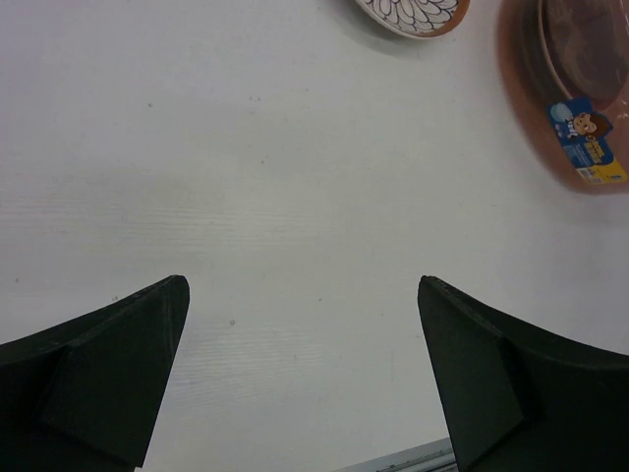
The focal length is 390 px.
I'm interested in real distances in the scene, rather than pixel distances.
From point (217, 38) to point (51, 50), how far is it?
124 millimetres

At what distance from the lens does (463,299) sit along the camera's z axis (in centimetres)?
11.4

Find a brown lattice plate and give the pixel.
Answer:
(413,10)

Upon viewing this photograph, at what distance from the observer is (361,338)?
37.7cm

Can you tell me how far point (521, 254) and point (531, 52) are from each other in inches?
10.58

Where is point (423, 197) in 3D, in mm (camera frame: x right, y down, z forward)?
(118, -49, 427)

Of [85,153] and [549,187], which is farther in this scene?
[549,187]

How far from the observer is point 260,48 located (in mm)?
346

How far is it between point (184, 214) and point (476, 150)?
359 millimetres

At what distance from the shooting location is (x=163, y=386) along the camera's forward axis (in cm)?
12.7

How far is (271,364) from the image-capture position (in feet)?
1.089

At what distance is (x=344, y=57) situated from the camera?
39.0 centimetres

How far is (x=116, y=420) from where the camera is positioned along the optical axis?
9.7cm

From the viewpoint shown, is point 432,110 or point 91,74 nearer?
point 91,74

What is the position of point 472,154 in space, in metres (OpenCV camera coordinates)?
(0.191, -0.107, 0.471)

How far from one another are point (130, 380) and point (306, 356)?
0.256m

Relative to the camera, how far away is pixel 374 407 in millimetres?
379
